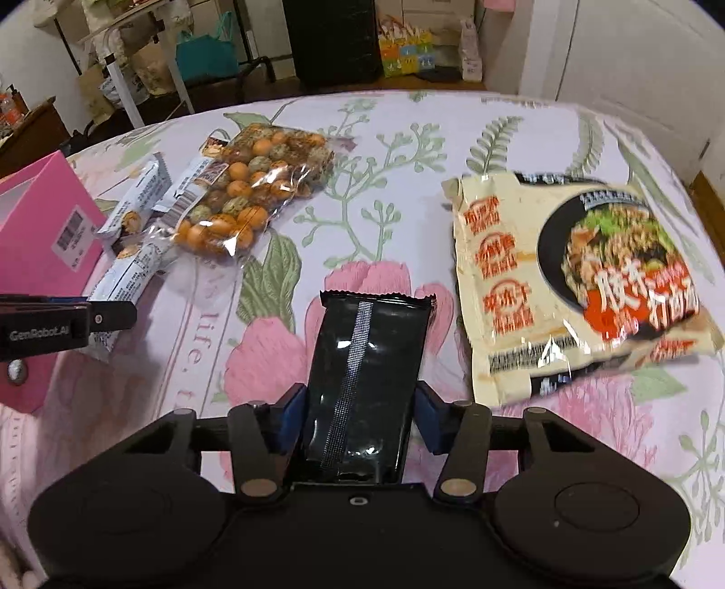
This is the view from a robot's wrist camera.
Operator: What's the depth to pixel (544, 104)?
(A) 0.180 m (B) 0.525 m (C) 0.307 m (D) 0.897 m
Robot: C
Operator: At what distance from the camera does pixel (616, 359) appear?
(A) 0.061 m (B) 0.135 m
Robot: B
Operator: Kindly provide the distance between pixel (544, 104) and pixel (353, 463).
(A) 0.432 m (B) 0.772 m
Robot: A
